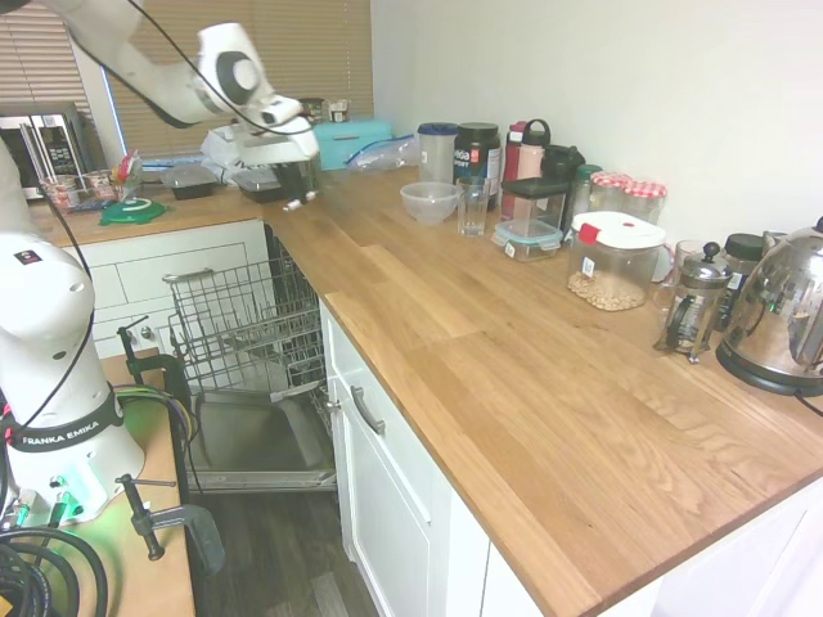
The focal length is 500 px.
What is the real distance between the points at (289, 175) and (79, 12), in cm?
45.7
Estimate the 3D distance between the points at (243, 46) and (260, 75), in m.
0.053
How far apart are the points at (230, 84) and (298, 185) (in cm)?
26.4
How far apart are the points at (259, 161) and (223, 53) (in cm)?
24.6
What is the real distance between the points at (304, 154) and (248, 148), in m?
0.153
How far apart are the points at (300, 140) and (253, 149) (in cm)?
14.4
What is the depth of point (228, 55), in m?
0.831
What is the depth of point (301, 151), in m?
0.961
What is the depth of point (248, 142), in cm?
102.8
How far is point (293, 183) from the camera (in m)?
1.046
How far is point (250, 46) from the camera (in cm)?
90.3
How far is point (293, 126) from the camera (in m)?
0.937
